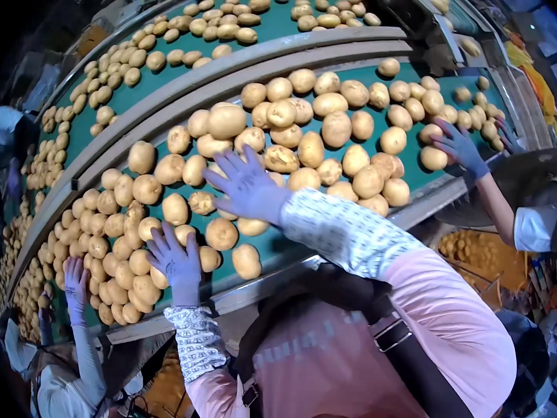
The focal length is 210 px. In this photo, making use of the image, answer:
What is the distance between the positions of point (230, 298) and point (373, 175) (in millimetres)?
384

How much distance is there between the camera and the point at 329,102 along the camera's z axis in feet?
1.415

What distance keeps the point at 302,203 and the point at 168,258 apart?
0.282m

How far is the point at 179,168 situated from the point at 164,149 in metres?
0.104

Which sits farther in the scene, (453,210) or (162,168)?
(453,210)

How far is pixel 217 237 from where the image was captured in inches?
16.23

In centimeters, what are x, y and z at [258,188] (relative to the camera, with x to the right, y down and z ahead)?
(-3.4, -3.5, 35.9)

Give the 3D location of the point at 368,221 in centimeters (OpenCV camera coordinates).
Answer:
(11.8, 1.6, 26.4)

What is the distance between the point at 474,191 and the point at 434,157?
30.3 cm

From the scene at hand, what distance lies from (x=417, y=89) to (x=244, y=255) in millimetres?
611

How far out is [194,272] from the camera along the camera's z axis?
37.0 cm

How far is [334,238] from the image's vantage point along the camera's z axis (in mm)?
283

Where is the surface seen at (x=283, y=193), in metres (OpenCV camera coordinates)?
(0.008, -0.025, 0.343)

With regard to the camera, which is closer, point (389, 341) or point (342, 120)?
point (389, 341)

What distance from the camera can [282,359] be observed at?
208mm

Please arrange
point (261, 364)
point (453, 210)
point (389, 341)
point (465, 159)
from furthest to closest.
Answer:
1. point (453, 210)
2. point (465, 159)
3. point (261, 364)
4. point (389, 341)

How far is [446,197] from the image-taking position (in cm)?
41.2

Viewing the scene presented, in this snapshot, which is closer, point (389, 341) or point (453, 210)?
point (389, 341)

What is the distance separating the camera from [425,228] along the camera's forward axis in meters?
1.187

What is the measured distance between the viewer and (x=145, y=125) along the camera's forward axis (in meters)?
0.411

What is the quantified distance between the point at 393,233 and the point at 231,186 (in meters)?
0.283

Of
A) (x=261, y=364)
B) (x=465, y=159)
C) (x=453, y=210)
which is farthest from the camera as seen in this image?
(x=453, y=210)

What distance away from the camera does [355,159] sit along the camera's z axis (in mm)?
428
